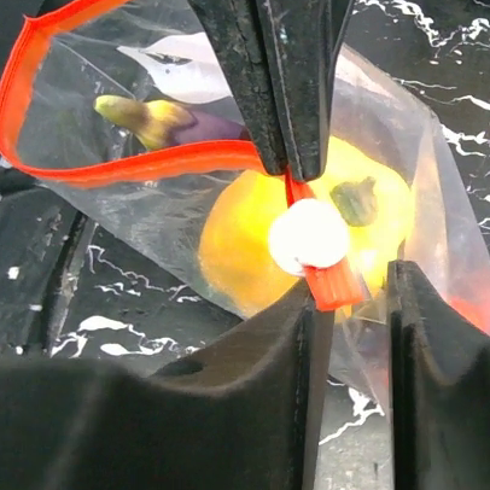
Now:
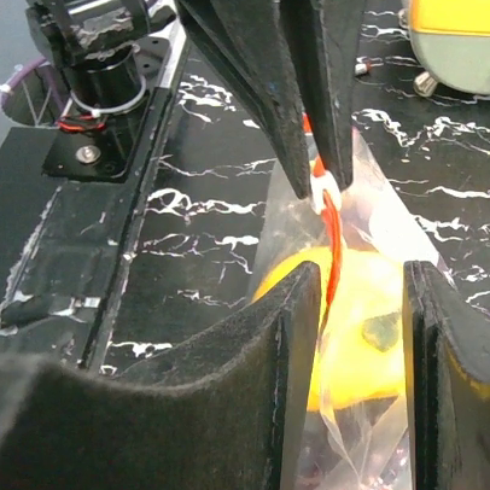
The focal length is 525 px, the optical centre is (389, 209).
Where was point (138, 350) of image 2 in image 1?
[127, 233]
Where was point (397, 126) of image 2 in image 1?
[429, 22]
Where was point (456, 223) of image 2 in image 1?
[481, 138]
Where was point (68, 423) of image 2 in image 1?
on the gripper
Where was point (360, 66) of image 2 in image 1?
out of view
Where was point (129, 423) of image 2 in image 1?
on the gripper
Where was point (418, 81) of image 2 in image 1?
out of view
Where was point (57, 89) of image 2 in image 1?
out of view
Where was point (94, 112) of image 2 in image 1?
out of view
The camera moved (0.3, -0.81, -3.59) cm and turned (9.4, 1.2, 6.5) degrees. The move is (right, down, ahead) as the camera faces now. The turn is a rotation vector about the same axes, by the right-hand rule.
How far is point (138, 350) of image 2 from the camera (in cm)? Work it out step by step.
Match in image 1: (127, 233)
Lens distortion: small
Corrected for the turn = (127, 233) rotated by (-9.4, -1.2, -6.5) degrees = (116, 353)
Shift in x = 116 - 138 = -22 px
Pixels from centre = 116 - 389 = -273 px
Depth = (focal length * move right - pixels from centre * move ahead) / shift = (525 * 0.3 - (-273) * (-3.59)) / (-22) = (157.5 - 980.07) / (-22) = -822.57 / (-22) = 37.4 cm
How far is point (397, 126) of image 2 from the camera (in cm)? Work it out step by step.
Match in image 1: (429, 22)
Lens distortion: small
Corrected for the turn = (429, 22) rotated by (-9.4, -1.2, -6.5) degrees = (401, 112)
Shift in y = 112 - 126 = -14 px
Pixels from centre = 112 - 209 = -97 px
Depth = (focal length * move down - pixels from centre * move ahead) / shift = (525 * (-0.81) - (-97) * (-3.59)) / (-14) = (-425.25 - 348.23) / (-14) = -773.48 / (-14) = 55.2 cm
